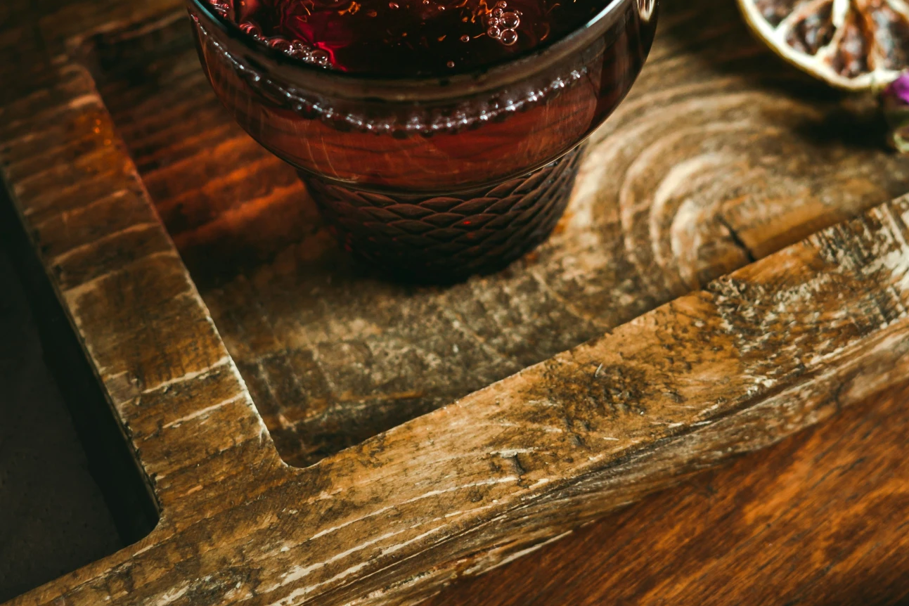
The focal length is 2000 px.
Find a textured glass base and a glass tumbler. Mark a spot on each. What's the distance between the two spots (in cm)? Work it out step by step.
Textured glass base: at (448, 222), depth ≈ 35.2 cm
Glass tumbler: at (406, 127), depth ≈ 31.5 cm
Offset in the image plane ≈ 1.8 cm
Depth offset = 35.2 - 31.5 = 3.7 cm
Straight-line distance = √(offset in the image plane² + depth offset²) = √(1.8² + 3.7²) = 4.1 cm
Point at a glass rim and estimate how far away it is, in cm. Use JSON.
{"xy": [418, 82], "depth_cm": 30.3}
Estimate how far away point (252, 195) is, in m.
0.38
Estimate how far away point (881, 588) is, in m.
0.35
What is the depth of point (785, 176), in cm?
38.7
